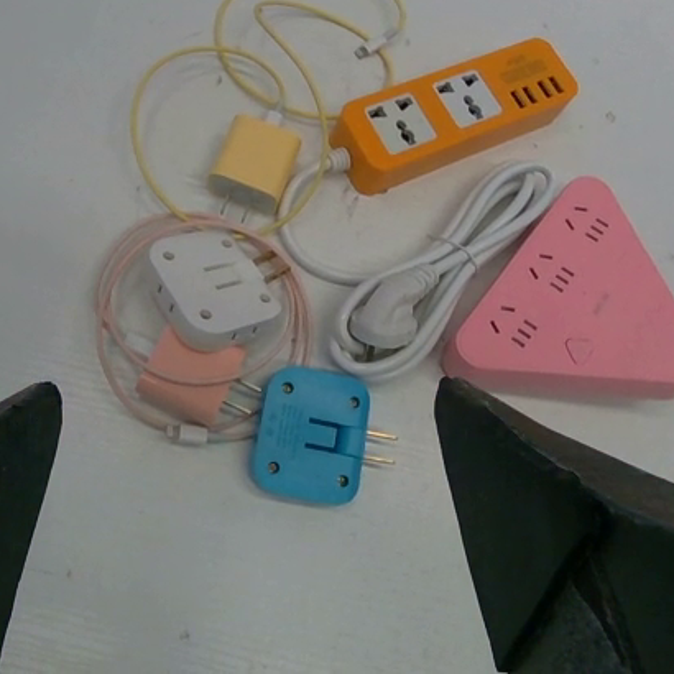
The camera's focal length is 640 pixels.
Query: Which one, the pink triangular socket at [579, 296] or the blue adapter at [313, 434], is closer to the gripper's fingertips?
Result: the blue adapter
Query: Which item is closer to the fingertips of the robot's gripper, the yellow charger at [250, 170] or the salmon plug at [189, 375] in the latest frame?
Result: the salmon plug
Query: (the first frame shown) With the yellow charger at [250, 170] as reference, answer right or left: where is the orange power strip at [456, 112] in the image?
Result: right
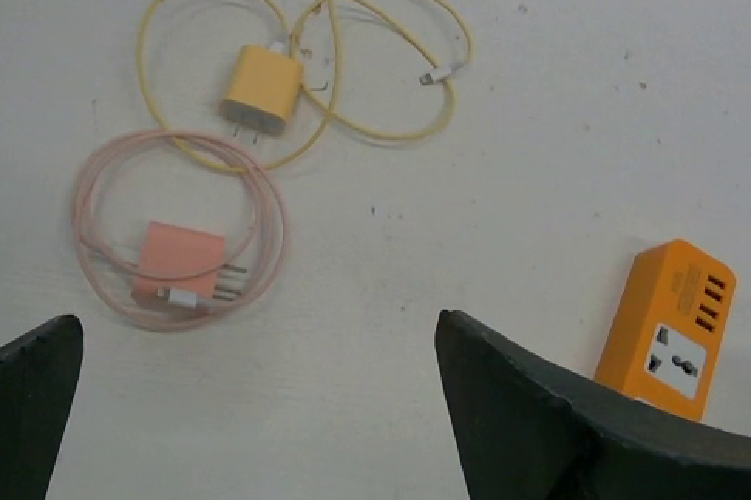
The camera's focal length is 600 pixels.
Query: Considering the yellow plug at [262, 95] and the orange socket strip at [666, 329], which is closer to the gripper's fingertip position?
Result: the yellow plug
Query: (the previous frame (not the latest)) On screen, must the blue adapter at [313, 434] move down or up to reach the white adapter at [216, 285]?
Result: up
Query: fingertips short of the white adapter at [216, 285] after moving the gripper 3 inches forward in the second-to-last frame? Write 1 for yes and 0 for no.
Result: 1
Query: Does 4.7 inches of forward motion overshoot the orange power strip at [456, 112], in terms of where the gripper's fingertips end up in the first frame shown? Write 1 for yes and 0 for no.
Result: 0
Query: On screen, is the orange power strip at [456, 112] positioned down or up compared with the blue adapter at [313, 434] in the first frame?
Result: up
